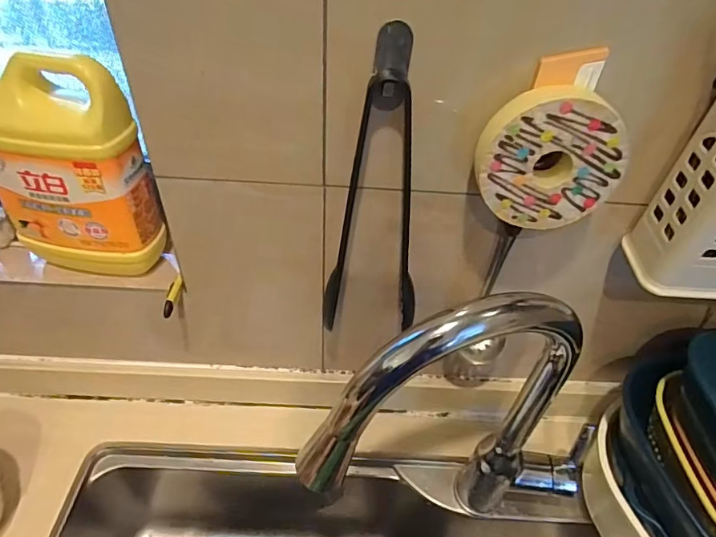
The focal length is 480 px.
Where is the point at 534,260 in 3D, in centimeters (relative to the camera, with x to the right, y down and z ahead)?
(18.0, -0.8, 48.9)

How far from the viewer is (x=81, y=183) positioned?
0.436m

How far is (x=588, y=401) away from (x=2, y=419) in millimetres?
752

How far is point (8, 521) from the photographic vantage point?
1.714 ft

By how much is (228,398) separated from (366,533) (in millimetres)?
296

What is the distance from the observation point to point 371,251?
1.567 feet

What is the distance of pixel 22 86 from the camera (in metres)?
0.401

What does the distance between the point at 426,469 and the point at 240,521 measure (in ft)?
1.069

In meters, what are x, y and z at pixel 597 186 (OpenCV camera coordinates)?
(0.185, -0.063, 0.369)

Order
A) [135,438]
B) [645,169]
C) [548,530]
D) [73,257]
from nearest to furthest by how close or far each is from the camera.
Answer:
[645,169], [73,257], [135,438], [548,530]

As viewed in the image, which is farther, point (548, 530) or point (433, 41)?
point (548, 530)

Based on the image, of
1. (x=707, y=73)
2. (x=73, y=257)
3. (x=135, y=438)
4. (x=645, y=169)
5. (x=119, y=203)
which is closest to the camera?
(x=707, y=73)

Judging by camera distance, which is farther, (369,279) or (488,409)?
(488,409)

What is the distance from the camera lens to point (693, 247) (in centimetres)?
37.1

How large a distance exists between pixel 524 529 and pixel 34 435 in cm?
67.6

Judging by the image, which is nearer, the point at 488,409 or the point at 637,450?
the point at 637,450

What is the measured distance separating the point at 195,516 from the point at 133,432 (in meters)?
0.216

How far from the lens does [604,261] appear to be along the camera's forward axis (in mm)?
474

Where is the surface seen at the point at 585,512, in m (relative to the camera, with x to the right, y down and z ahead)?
(0.269, 0.288, 0.562)

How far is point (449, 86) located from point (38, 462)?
0.621m

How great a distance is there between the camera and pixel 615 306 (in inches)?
20.57

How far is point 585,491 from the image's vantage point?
1.877ft

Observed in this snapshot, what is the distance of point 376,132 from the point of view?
1.267 ft
